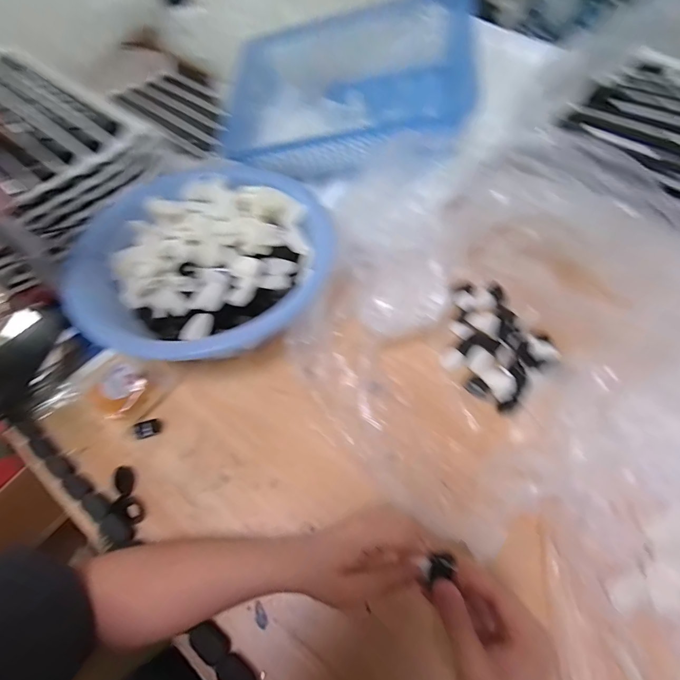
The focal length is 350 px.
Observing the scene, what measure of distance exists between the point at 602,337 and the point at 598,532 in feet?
0.700

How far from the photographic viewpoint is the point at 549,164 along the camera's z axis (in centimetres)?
45.6

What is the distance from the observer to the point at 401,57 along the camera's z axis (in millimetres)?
642

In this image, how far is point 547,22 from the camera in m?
0.660

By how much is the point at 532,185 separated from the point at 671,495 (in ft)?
1.277

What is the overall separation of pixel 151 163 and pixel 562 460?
0.778 meters

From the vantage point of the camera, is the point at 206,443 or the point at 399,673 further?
the point at 206,443

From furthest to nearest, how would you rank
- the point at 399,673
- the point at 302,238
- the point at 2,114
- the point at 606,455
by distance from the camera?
the point at 2,114 → the point at 302,238 → the point at 606,455 → the point at 399,673

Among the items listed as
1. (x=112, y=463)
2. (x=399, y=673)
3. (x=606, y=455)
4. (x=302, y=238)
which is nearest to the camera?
(x=399, y=673)

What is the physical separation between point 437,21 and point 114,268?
670 mm

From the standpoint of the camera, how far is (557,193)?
454 millimetres

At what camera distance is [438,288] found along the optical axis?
44.4 cm

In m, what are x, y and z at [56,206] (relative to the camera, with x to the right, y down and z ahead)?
(-0.444, -0.208, 0.551)

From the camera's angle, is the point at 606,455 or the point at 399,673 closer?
the point at 399,673

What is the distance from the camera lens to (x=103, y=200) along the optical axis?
1.966 ft

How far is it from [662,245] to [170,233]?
63.6 cm

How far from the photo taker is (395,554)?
0.272 meters

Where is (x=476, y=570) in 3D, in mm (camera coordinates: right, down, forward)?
(102, 173, 265)

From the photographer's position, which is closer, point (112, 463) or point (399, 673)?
point (399, 673)

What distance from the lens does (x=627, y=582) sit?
1.106 feet

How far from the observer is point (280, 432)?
1.450ft

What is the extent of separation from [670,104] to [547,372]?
1.591ft

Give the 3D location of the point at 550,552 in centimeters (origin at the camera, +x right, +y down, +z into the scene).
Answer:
(21.3, 21.5, 35.5)
